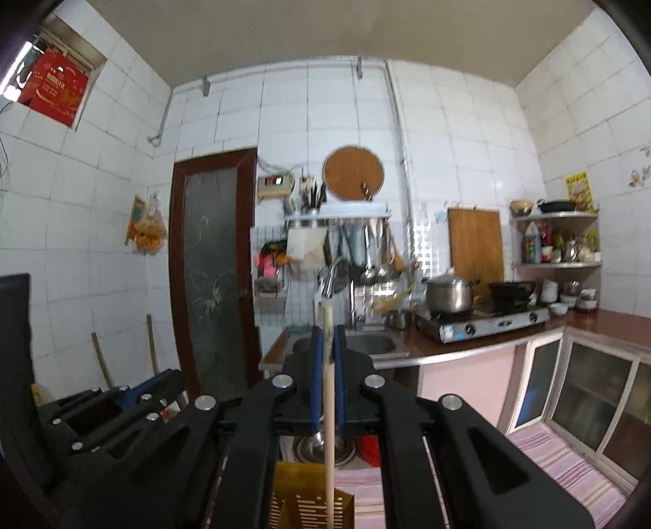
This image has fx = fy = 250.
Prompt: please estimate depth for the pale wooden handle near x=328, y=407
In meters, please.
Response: about 0.11m

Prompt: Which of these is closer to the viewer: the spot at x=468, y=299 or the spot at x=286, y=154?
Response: the spot at x=468, y=299

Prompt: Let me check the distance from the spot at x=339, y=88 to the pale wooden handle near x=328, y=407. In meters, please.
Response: about 1.90m

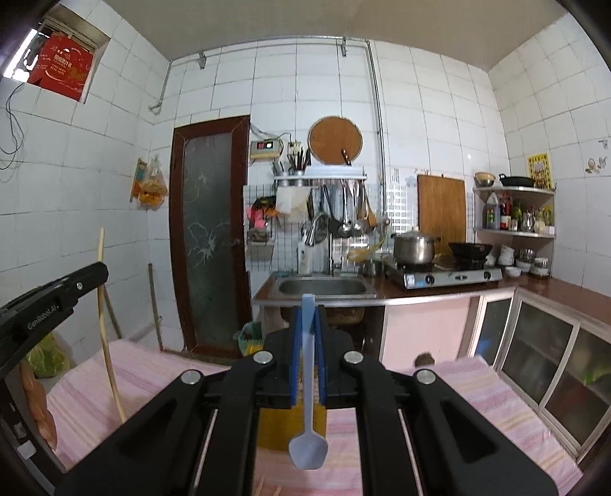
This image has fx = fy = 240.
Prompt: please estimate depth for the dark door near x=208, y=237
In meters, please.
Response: about 1.63m

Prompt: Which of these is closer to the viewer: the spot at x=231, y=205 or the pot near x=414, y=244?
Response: the pot near x=414, y=244

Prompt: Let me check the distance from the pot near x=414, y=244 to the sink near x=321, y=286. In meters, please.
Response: about 0.55m

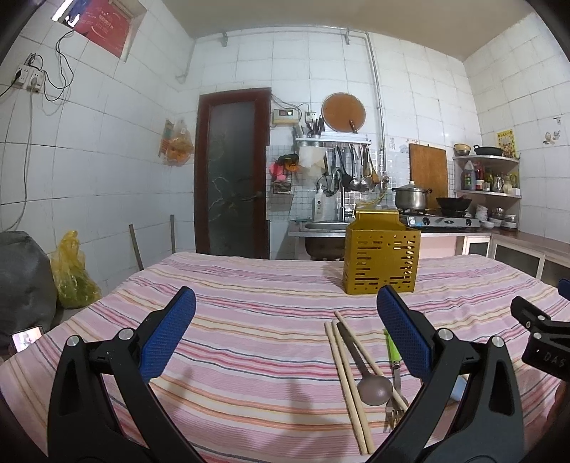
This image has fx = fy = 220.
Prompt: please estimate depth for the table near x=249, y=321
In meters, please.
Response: about 0.31m

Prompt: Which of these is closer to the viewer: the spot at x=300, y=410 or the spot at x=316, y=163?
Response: the spot at x=300, y=410

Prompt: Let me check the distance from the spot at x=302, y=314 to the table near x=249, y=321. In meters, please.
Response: about 0.09m

